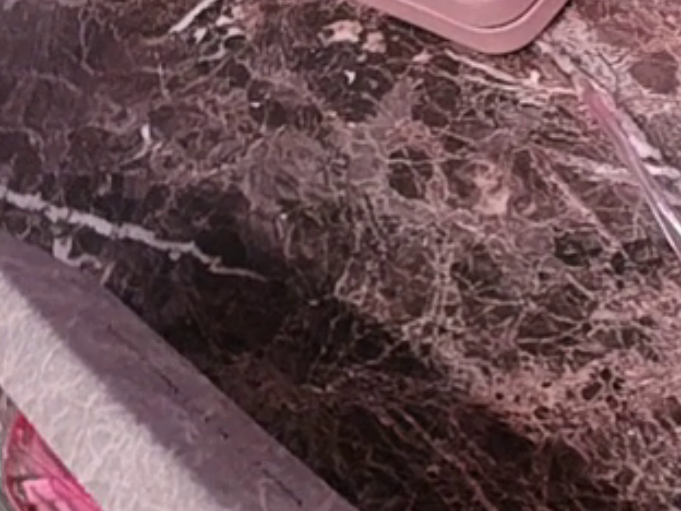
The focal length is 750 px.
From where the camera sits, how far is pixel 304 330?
0.711 feet

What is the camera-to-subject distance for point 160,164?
26.7 centimetres

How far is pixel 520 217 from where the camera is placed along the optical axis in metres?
0.210

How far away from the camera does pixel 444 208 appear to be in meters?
0.219

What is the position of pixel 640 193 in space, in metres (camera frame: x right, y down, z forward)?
(0.085, -0.019, 0.200)

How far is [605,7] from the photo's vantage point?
233 millimetres

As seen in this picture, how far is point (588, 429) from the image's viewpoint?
6.99 inches

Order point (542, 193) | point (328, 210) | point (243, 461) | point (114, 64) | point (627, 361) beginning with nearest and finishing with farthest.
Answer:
point (243, 461)
point (627, 361)
point (542, 193)
point (328, 210)
point (114, 64)

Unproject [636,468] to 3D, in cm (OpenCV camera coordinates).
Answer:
(7.3, 5.1, 16.9)

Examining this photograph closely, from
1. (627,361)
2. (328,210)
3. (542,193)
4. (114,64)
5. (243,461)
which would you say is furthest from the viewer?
(114,64)

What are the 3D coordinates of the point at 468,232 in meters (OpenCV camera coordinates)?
(0.037, -0.007, 0.213)

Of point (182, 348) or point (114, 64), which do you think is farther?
point (114, 64)

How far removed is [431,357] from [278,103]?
111 mm

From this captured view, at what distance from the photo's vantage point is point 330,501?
0.155 m

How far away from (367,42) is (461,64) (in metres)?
0.037

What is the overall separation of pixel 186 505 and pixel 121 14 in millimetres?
265

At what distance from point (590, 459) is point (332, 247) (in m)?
0.098

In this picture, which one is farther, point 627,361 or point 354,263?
point 354,263

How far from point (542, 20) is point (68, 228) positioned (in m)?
0.184

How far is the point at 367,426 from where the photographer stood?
0.647 ft

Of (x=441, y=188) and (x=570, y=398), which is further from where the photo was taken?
(x=441, y=188)

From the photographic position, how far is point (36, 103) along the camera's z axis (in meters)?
0.312

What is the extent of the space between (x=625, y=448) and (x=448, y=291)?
6.5 centimetres
